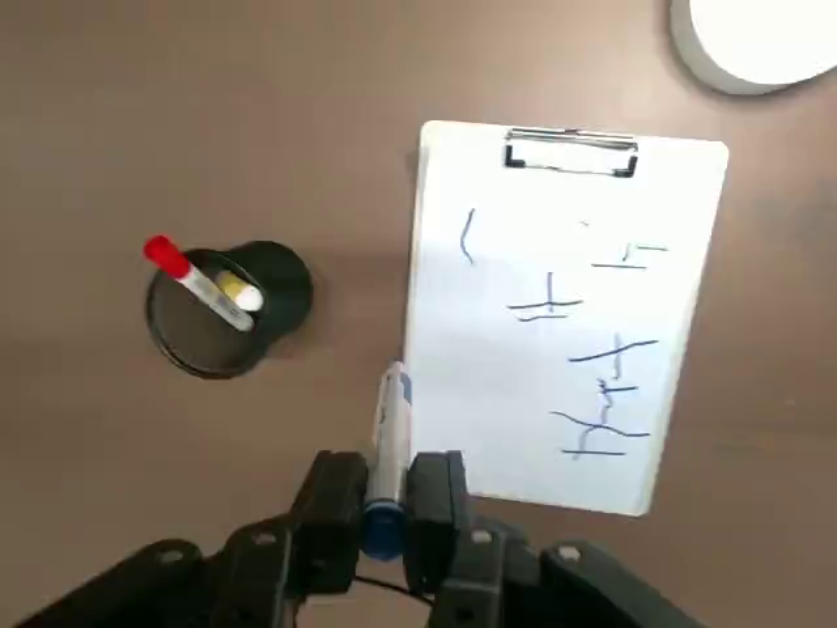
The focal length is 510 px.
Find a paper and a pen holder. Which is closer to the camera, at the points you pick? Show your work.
Paper: pixel (553, 281), depth ≈ 39.3 cm
Pen holder: pixel (192, 336), depth ≈ 34.2 cm
Comparison: 34.2 < 39.3
Closer: pen holder
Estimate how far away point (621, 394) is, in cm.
41.0
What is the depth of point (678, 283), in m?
0.383
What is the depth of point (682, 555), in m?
0.442
